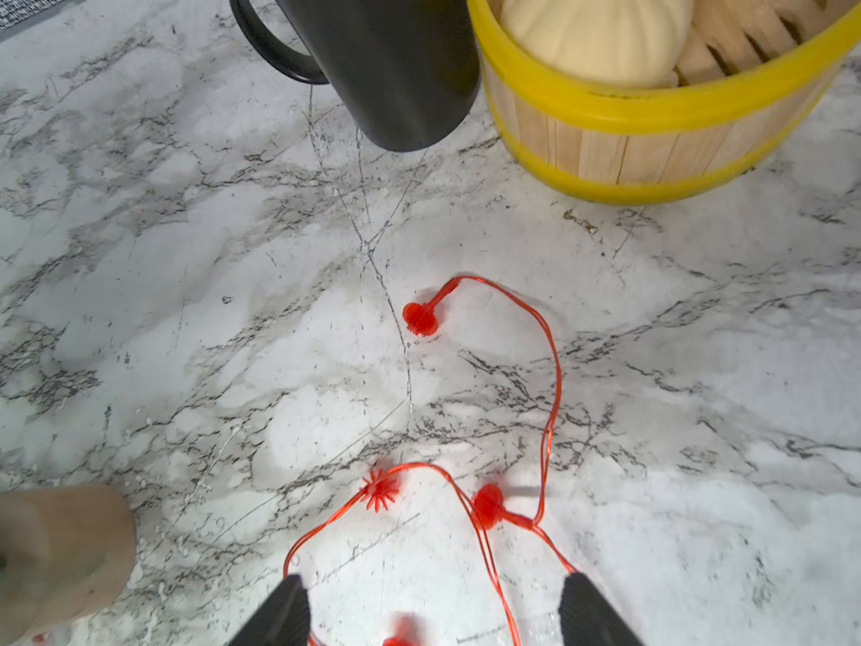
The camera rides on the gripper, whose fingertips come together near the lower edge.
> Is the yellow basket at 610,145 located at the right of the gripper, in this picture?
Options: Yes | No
Yes
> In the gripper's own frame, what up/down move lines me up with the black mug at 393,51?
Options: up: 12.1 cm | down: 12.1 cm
up: 12.1 cm
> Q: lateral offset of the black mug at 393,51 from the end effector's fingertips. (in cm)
Left: 2.0 cm.
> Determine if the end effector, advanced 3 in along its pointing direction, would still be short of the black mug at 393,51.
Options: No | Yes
Yes
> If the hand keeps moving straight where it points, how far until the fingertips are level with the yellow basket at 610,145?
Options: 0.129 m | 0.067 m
0.129 m
